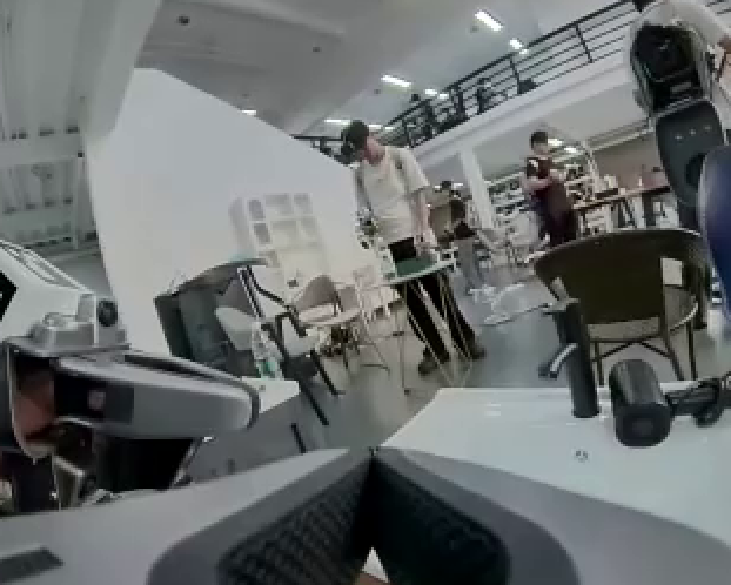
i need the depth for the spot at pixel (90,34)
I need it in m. About 1.440 m.
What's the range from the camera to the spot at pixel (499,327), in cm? About 265.6 cm.
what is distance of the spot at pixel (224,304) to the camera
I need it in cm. About 238.6 cm.
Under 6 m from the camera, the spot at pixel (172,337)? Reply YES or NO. YES.
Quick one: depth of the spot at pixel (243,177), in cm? About 392.3 cm.
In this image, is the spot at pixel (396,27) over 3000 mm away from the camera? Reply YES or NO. YES.
